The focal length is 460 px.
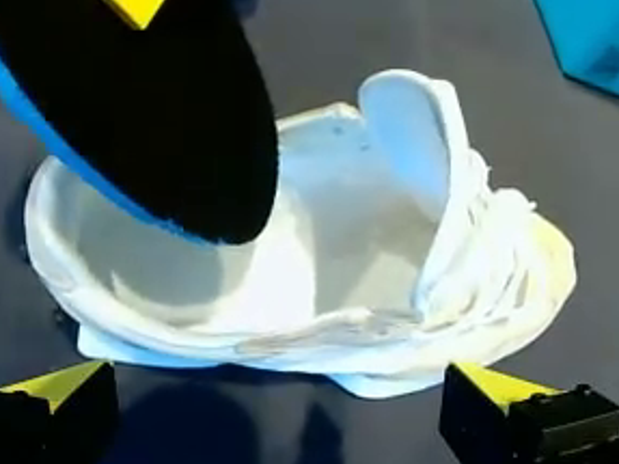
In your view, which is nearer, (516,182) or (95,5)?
(95,5)

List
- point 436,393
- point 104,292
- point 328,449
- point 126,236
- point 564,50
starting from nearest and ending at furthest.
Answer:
point 104,292
point 126,236
point 328,449
point 436,393
point 564,50

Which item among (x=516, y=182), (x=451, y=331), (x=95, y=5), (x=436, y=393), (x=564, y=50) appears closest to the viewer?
(x=95, y=5)

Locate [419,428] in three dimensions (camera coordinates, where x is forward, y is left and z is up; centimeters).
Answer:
(24.4, -6.5, -11.5)

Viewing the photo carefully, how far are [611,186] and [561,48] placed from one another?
0.481ft

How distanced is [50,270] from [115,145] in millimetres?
80

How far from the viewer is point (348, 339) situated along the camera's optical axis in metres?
0.153

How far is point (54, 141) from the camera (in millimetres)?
69

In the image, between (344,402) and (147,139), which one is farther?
(344,402)

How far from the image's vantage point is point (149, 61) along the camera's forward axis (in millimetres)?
92

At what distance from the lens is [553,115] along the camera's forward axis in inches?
13.86

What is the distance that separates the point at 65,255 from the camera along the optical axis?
0.131 meters

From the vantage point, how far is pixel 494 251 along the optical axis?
186 millimetres

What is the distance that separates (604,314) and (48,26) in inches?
14.87

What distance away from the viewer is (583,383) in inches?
10.85

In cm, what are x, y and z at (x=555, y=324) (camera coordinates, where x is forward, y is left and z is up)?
(28.6, -17.5, -6.8)

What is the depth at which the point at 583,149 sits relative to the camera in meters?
0.348

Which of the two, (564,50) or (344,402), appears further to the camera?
(564,50)

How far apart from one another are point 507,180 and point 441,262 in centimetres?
24.0

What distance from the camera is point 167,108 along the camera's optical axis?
0.097m

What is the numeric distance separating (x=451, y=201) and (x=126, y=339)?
12.1 cm

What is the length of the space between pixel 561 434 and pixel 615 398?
0.997 feet

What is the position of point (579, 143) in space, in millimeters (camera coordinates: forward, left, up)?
(349, -242, 74)
